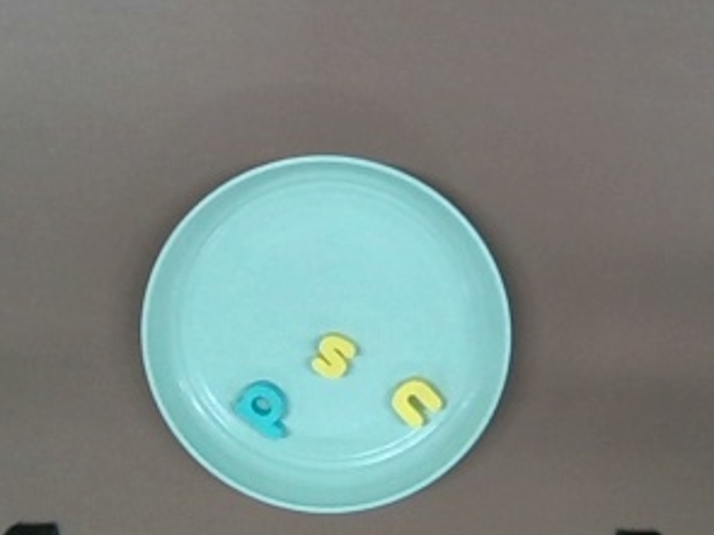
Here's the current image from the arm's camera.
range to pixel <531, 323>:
0.524 m
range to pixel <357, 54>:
0.499 m
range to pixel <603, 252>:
0.513 m
